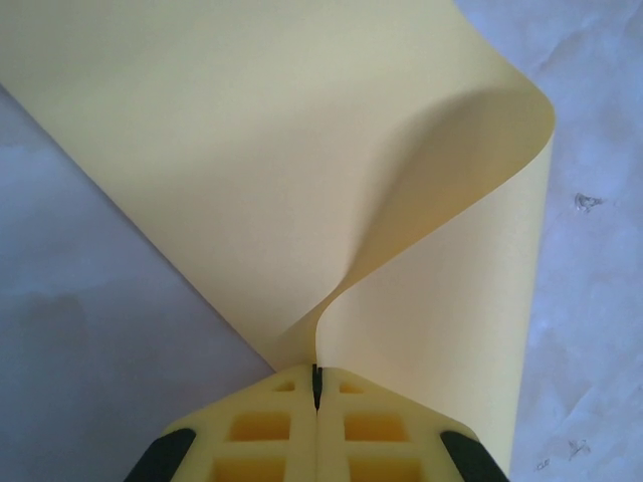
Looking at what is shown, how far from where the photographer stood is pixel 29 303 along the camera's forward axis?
2.93 inches

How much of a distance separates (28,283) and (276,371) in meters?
0.05

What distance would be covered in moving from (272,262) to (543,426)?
0.342ft

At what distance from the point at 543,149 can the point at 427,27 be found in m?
0.05

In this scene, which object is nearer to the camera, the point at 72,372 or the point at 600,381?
the point at 72,372

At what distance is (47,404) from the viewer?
3.02 inches

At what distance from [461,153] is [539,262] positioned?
1.72 inches

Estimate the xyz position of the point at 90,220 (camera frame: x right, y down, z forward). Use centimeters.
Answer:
(-4.4, -0.5, 7.7)

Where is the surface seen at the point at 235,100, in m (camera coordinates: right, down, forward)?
(-0.017, -0.031, 0.085)

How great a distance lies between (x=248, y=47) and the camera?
85 mm

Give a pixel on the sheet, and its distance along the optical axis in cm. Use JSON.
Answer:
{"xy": [252, 151], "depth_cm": 8.7}

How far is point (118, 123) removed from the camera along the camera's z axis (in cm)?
7.8

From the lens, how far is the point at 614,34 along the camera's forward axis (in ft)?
0.41

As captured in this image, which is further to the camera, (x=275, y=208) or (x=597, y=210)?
(x=597, y=210)

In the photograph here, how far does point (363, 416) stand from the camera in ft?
0.23

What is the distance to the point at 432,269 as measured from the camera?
4.13 inches

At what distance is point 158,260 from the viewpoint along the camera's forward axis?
8.2cm

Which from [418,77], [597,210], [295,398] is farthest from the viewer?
[597,210]
